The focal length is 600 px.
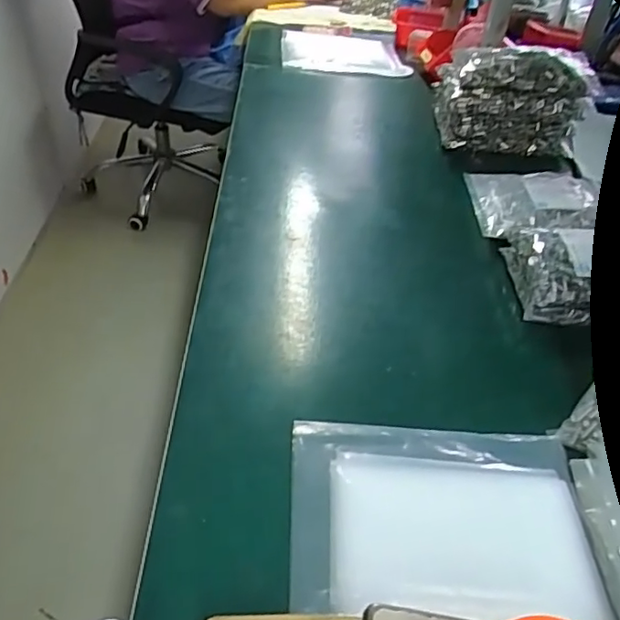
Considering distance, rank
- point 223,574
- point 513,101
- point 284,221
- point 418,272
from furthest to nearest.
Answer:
point 513,101 → point 284,221 → point 418,272 → point 223,574

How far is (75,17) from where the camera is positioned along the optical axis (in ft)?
5.477

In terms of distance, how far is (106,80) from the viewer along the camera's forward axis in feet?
6.036

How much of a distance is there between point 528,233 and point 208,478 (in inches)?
18.85

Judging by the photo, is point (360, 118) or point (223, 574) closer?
point (223, 574)

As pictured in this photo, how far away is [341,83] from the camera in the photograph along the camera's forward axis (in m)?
1.228

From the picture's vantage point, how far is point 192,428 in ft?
1.857

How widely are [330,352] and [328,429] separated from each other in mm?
106

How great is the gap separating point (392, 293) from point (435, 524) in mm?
287

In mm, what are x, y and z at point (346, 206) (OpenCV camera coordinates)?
(53, -153, 878)

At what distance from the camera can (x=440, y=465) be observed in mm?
526

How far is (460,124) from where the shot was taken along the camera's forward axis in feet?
3.208

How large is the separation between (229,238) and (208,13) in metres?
1.084

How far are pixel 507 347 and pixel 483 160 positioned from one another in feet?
1.415

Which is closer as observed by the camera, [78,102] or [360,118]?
[360,118]

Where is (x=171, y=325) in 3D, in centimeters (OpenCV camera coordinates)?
(-45.6, 5.0, 195.9)

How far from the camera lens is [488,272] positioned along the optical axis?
31.12 inches

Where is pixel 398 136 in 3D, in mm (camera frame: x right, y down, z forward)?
(158, -310, 1067)

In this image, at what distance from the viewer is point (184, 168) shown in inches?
87.24

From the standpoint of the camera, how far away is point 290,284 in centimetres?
71.9

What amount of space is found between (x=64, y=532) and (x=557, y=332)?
123.3cm

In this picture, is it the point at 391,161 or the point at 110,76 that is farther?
the point at 110,76

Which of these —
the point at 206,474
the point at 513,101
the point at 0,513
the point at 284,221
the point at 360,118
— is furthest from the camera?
the point at 0,513
